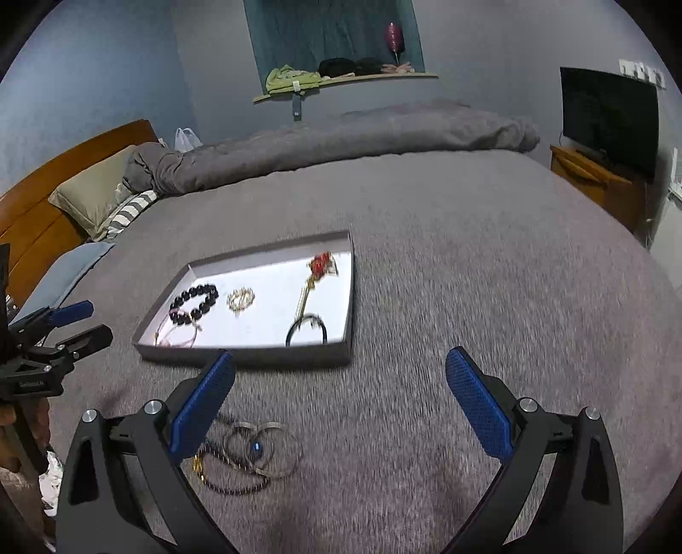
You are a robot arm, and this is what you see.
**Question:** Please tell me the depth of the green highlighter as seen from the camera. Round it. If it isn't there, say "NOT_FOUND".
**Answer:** NOT_FOUND

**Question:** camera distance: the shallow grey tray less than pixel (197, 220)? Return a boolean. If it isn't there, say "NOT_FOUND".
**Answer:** True

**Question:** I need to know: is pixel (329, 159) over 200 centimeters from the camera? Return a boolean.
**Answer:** False

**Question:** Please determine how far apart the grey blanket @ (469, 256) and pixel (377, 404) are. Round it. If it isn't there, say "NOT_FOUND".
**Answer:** 22 centimeters

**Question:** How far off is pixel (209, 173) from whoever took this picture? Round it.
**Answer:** 86 centimeters

